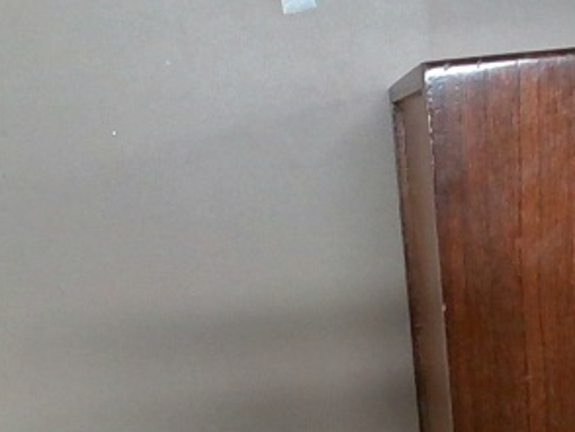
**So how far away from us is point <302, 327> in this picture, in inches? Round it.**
22 inches

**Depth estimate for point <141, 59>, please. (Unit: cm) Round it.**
55 centimetres

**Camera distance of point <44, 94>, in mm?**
560 millimetres

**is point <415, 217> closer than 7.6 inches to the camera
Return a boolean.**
false

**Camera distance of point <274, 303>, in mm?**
568 millimetres

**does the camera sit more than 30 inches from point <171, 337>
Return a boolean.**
false

